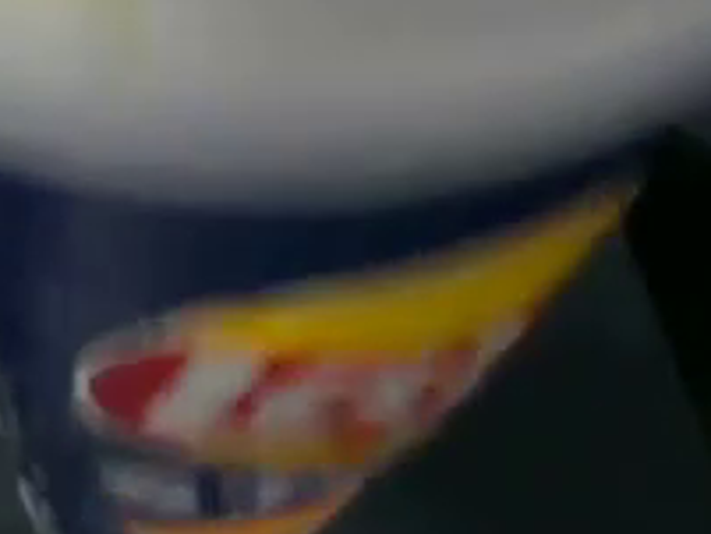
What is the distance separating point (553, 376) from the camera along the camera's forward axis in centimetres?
24.7

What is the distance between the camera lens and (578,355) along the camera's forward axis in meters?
0.250

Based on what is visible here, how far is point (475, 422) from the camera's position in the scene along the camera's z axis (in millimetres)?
240

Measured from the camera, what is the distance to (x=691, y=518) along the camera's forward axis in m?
0.241
